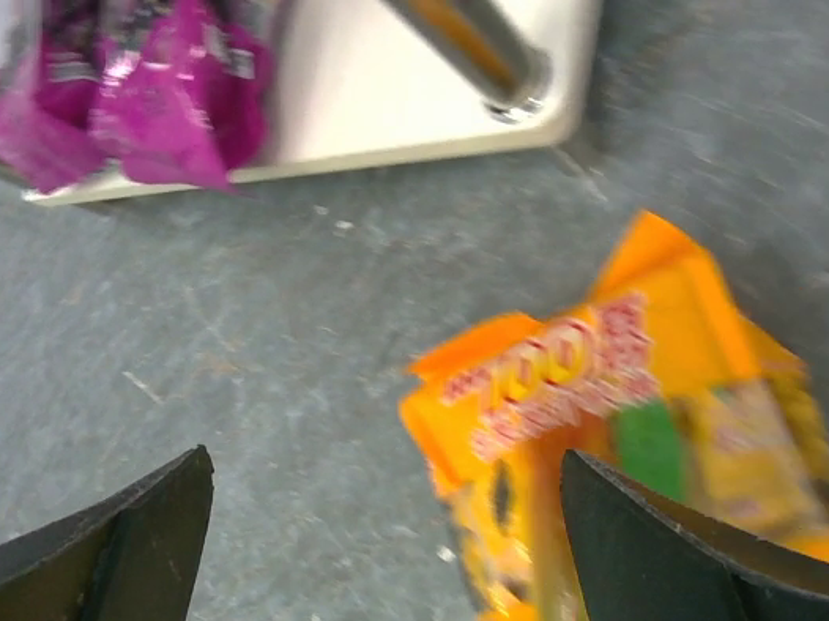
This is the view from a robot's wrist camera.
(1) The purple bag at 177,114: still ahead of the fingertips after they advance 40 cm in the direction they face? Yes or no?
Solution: No
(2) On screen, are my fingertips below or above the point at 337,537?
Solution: Above
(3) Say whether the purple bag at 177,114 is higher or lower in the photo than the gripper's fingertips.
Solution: Higher
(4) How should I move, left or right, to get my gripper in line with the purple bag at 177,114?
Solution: left
